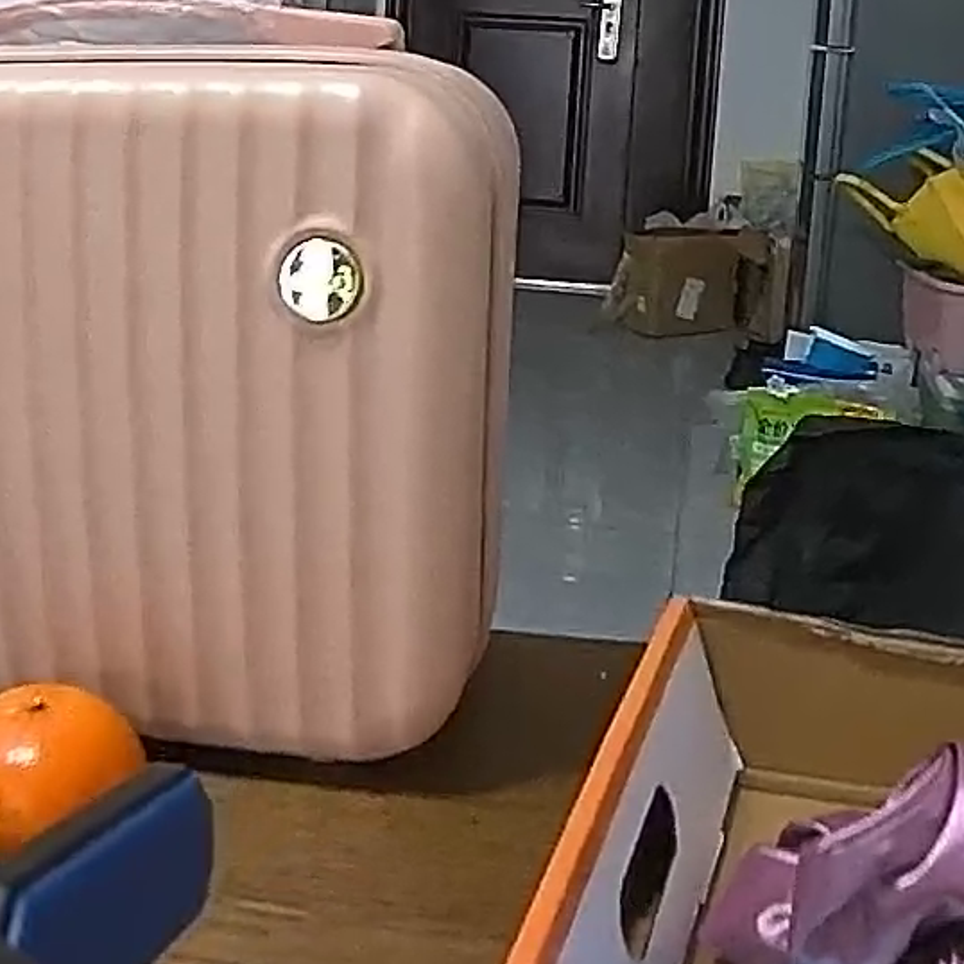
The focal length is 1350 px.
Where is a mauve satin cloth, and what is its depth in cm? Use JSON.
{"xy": [925, 896], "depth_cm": 28.4}
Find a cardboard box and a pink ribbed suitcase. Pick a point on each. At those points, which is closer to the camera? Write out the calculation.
Cardboard box: pixel (676, 282), depth ≈ 422.1 cm
Pink ribbed suitcase: pixel (110, 371), depth ≈ 39.3 cm
Comparison: 39.3 < 422.1
Answer: pink ribbed suitcase
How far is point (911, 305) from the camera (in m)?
2.804
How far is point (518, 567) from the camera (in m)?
2.608
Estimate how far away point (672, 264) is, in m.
4.218
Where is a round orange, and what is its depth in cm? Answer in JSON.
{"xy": [40, 751], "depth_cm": 36.2}
